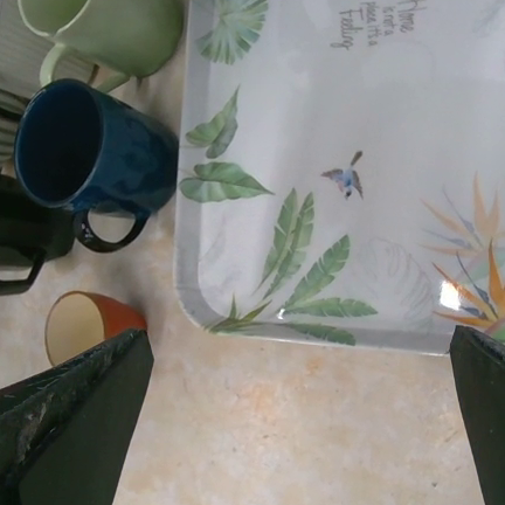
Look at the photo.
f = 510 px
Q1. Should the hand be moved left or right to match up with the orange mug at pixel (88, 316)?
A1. Should be left.

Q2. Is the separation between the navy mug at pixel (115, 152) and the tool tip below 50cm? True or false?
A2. true

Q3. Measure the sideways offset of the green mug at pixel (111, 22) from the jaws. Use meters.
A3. Estimate: 0.139m to the left.

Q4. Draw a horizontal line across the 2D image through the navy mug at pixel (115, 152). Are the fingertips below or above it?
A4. In the 2D image, the fingertips are below the navy mug at pixel (115, 152).

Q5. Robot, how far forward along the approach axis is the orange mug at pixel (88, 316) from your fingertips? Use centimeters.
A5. About 12.7cm.

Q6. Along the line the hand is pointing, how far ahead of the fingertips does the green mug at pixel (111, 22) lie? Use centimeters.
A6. Around 28.3cm to go.

